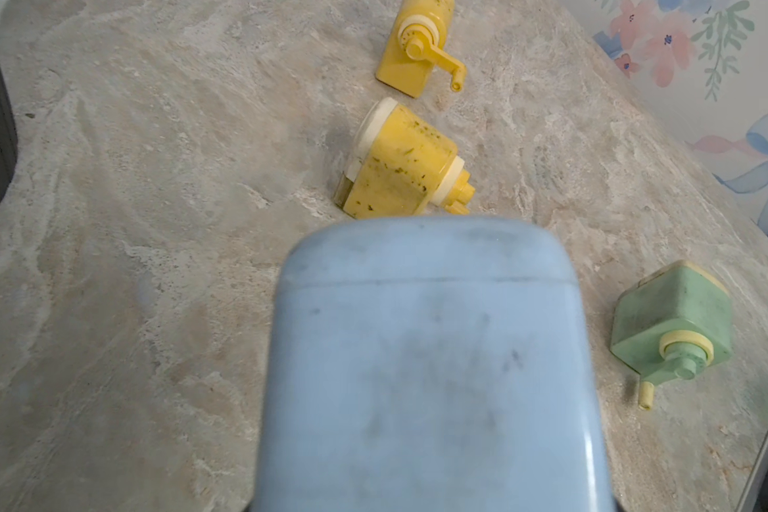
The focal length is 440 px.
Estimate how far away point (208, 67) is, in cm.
35.4
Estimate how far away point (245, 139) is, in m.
0.335
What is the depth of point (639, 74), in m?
0.719
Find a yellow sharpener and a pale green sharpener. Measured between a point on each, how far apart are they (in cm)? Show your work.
Yellow sharpener: at (406, 171), depth: about 29.0 cm
Pale green sharpener: at (674, 313), depth: about 32.9 cm
Difference in the image plane: about 21.9 cm
Depth difference = 32.9 - 29.0 = 3.9 cm
Distance = sqrt(difference in the image plane^2 + depth difference^2) = sqrt(21.9^2 + 3.9^2) = 22.2 cm
